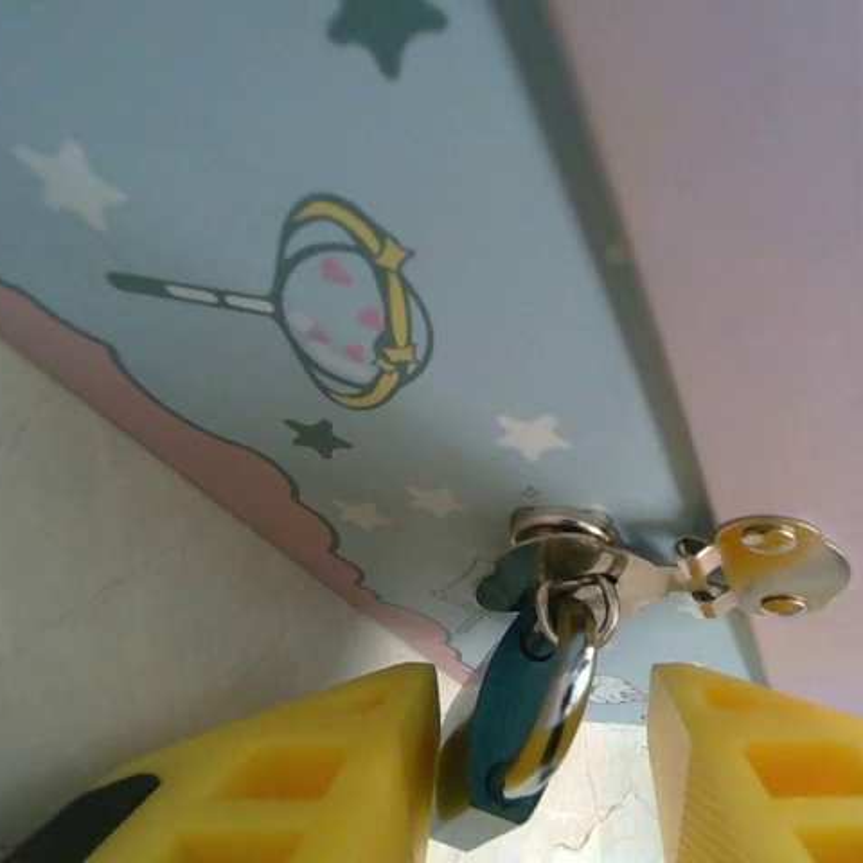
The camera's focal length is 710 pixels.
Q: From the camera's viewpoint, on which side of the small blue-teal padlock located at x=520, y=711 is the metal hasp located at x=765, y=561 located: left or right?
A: Right.
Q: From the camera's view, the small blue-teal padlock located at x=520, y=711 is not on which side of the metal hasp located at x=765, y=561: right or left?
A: Right.
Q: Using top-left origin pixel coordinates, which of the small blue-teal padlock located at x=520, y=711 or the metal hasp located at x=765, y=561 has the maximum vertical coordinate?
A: The small blue-teal padlock.
